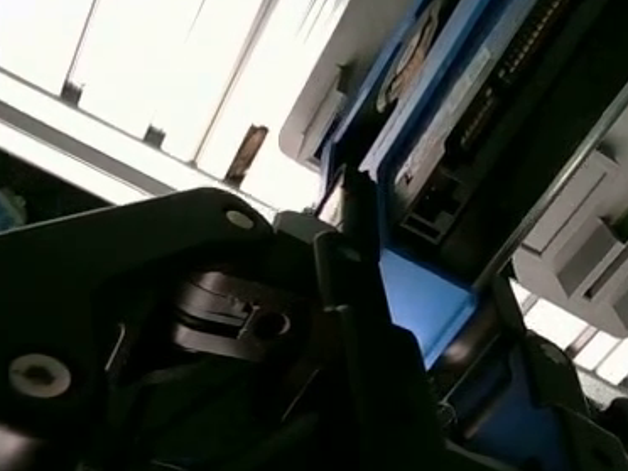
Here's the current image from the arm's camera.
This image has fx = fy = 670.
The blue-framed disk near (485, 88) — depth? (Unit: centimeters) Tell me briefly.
From the viewpoint of this photo, the blue-framed disk near (485, 88) is 12.8 cm away.
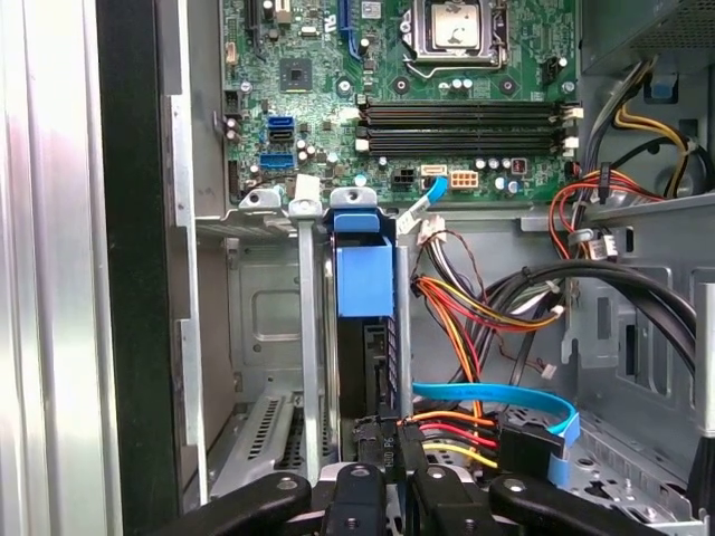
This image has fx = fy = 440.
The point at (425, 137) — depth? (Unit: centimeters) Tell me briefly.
From the viewpoint of this photo, the point at (425, 137) is 30.3 cm away.
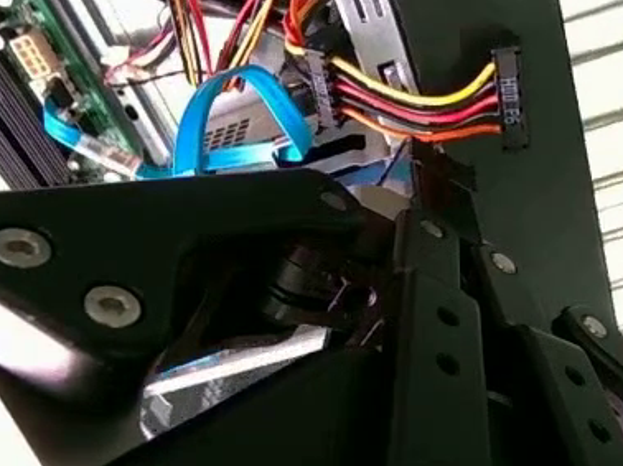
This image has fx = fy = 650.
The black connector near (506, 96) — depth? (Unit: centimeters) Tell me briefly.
From the viewpoint of this photo, the black connector near (506, 96) is 14.0 cm away.
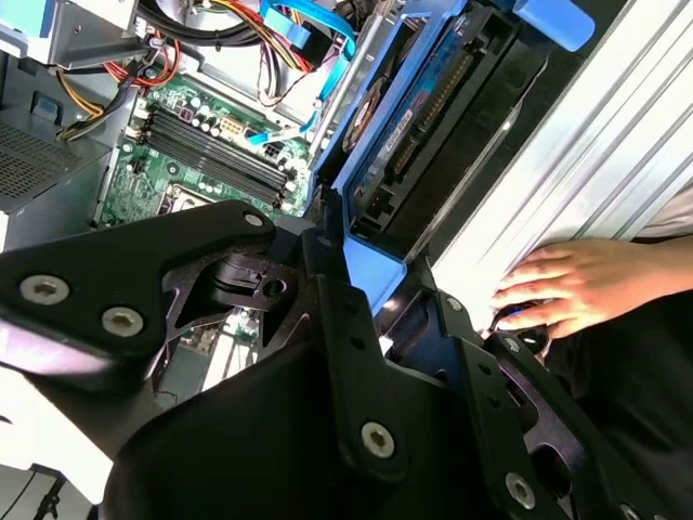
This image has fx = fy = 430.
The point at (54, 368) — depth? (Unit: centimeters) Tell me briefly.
From the viewpoint of this photo, the point at (54, 368) is 6.0 cm away.
